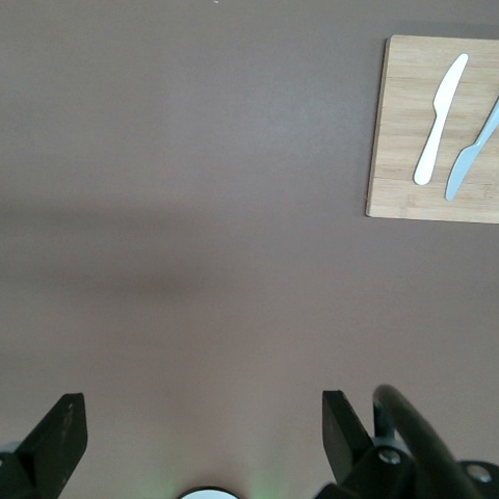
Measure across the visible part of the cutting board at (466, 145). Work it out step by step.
Real size ≈ 23.8 cm
Opposite edges: (463, 220), (472, 39)
Size in the image = √((472 - 463)² + (220 - 39)²) = 181 px
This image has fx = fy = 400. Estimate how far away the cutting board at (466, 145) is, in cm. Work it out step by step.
Depth = focal length · real size / size in the image = 400 · 23.8 / 181 = 52.6 cm
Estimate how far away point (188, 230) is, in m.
0.582
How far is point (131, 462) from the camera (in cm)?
66.7
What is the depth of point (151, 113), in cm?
54.7
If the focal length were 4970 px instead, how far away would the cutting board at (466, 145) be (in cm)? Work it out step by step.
Depth = focal length · real size / size in the image = 4970 · 23.8 / 181 = 653.5 cm
